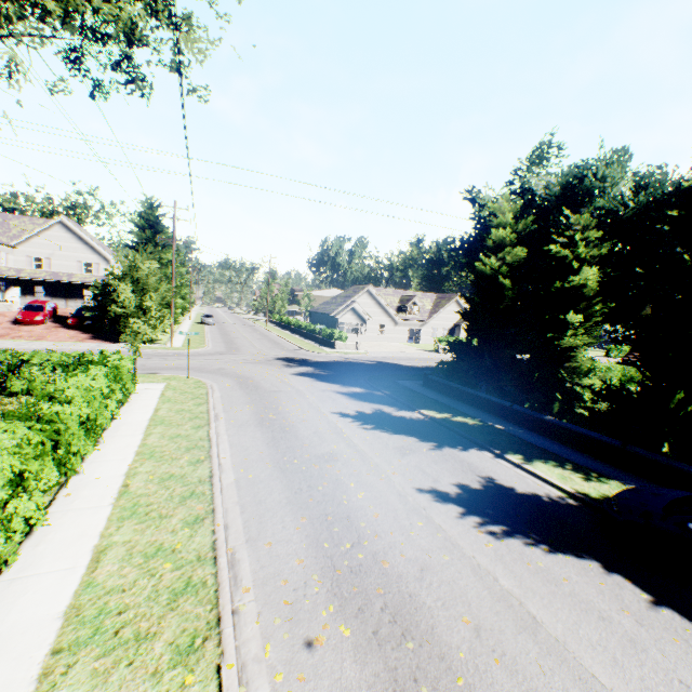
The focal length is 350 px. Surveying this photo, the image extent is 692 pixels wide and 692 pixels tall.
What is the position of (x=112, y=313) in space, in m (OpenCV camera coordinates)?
(-10.92, -1.55, 16.22)

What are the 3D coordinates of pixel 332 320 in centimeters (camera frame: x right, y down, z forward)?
(-180, -338, 4597)

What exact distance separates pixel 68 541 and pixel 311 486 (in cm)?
481

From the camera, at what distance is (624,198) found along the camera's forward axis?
15.2 meters

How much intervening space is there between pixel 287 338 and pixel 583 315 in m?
32.3

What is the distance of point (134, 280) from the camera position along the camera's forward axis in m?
17.3

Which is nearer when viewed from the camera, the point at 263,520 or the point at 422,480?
the point at 263,520

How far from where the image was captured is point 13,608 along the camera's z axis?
4734 millimetres

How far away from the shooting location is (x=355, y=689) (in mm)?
4168

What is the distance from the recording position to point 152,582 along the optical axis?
533cm

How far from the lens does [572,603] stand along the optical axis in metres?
5.70

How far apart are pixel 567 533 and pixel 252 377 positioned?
16.3 metres

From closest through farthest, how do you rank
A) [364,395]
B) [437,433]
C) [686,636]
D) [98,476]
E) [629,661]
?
1. [629,661]
2. [686,636]
3. [98,476]
4. [437,433]
5. [364,395]

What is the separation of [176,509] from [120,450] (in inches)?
146

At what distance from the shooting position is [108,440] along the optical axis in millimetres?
10156

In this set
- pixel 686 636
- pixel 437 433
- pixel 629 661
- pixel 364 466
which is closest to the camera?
pixel 629 661

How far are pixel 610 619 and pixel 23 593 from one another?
8.86 metres

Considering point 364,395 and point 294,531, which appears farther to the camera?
point 364,395

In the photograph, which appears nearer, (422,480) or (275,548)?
(275,548)

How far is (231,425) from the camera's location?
490 inches

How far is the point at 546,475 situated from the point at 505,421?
528cm

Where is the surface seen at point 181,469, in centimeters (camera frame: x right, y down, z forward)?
(-419, 315, 880)

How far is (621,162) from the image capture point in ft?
54.5
